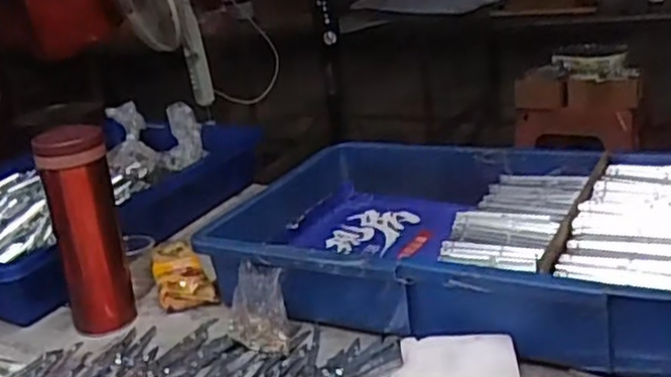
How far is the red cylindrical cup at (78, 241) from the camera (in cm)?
67.6
